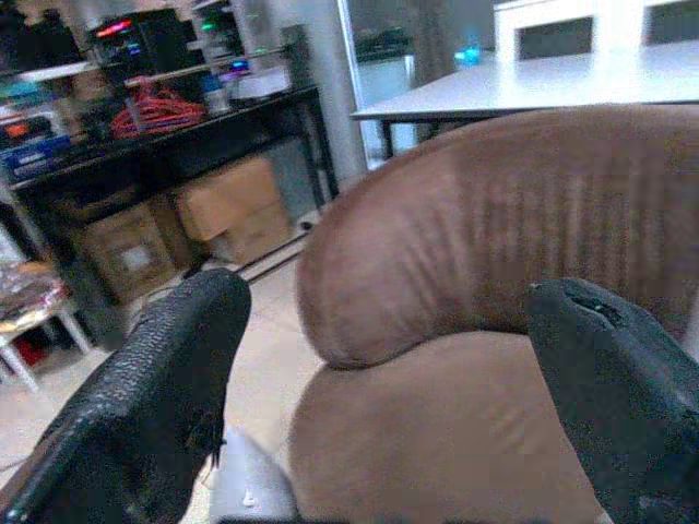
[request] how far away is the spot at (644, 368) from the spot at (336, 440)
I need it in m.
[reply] Roughly 0.654 m.
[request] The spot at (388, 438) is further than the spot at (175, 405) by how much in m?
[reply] Roughly 0.565 m.
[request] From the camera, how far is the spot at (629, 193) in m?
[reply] Roughly 0.661 m.
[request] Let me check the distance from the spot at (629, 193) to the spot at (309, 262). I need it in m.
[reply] Roughly 0.514 m.
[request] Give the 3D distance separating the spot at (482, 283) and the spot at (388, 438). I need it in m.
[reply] Roughly 0.327 m.
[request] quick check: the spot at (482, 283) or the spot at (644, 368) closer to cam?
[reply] The spot at (644, 368).
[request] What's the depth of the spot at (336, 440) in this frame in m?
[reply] Roughly 0.665 m.
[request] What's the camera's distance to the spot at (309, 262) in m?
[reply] Roughly 0.771 m.
